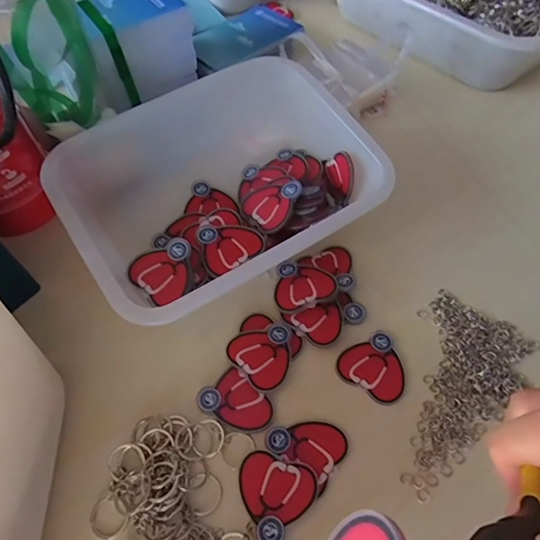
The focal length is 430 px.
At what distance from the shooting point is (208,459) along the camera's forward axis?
0.956ft

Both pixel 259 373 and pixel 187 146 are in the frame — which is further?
pixel 187 146

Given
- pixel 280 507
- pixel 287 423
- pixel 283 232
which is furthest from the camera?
pixel 283 232

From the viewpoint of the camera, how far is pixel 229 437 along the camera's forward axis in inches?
11.75

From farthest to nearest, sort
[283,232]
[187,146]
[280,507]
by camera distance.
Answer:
[187,146] → [283,232] → [280,507]

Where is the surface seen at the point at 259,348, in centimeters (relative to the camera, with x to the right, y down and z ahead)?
(-0.8, 6.0, 32.7)

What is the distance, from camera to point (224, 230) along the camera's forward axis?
35.5 centimetres

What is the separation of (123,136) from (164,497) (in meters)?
0.288

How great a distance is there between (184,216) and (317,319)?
156 mm

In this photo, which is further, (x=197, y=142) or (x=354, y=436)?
(x=197, y=142)

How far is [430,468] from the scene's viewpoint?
0.283 m

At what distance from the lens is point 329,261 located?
1.217 ft

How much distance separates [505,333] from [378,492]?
15.6cm

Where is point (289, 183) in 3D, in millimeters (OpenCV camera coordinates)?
(17, -75, 372)

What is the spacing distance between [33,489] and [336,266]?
263 mm

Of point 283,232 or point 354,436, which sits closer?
point 354,436

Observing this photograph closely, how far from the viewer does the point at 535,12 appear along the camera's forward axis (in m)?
0.458

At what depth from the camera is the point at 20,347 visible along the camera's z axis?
25.8 centimetres

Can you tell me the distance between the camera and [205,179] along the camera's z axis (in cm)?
40.8

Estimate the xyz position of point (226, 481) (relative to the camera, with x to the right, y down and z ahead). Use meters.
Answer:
(-0.029, 0.141, 0.283)

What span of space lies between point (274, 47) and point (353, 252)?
0.303 meters

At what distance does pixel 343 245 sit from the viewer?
0.381 meters

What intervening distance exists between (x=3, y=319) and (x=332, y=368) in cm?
22.0
